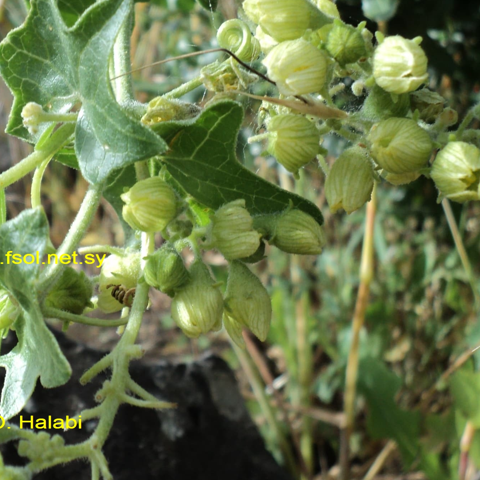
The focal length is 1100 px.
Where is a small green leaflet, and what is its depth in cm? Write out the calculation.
Location: (30, 321)
Edges: (22, 212), (22, 408)
Size in pixels = 408 − 212 = 196 px
True size ≈ 2.7 cm
Distance = focal length × true size / size in pixels = 1100 × 2.7 / 196 = 15.2 cm
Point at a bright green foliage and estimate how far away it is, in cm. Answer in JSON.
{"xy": [74, 79], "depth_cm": 16.5}
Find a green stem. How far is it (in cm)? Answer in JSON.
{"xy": [125, 33], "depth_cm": 17.4}
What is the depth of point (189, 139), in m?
0.159
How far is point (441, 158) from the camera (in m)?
0.146
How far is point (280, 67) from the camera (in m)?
0.146
